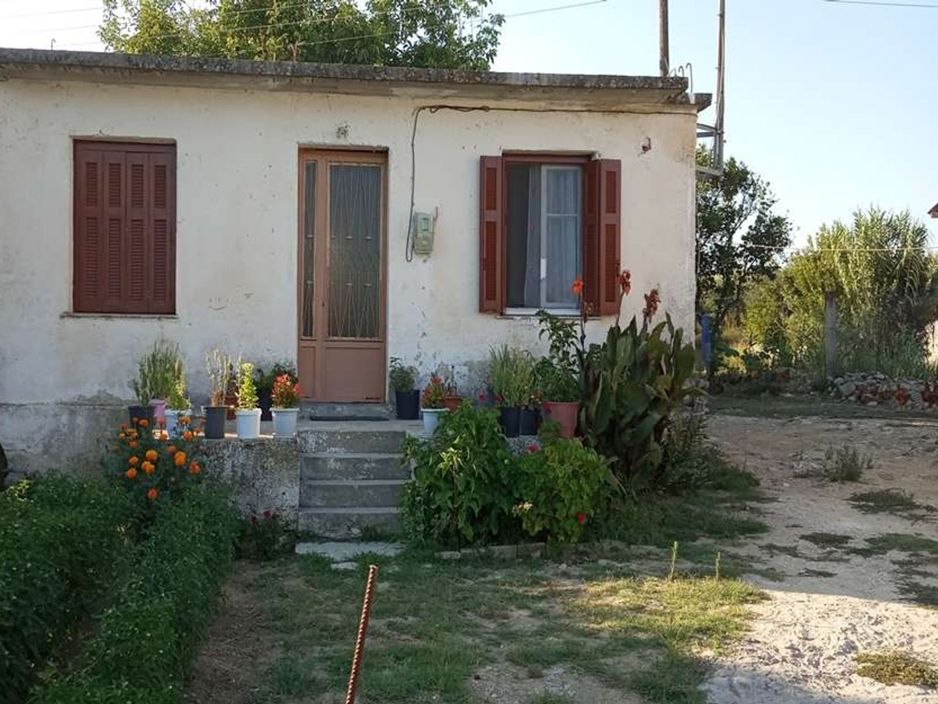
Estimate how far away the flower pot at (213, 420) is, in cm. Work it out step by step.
Edges: (215, 405), (215, 439)
Real size ≈ 25.1 cm
Size in pixels = 439 - 405 = 34 px
Focal length ≈ 990 px
Depth = focal length · real size / size in pixels = 990 · 25.1 / 34 = 730.9 cm
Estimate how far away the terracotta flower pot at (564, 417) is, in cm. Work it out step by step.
Edges: (565, 402), (566, 438)
Real size ≈ 27.7 cm
Size in pixels = √((566 - 565)² + (438 - 402)²) = 36 px
Depth = focal length · real size / size in pixels = 990 · 27.7 / 36 = 761.8 cm
